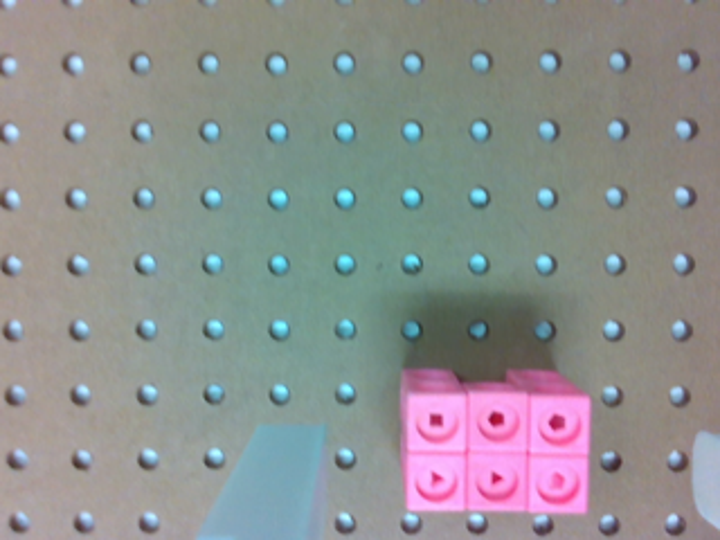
The pink block at 559,489 measures 1.8cm across.
The range from the camera to the pink block at 559,489 is 22.5cm.
The range from the camera to the pegboard is 25.7cm.
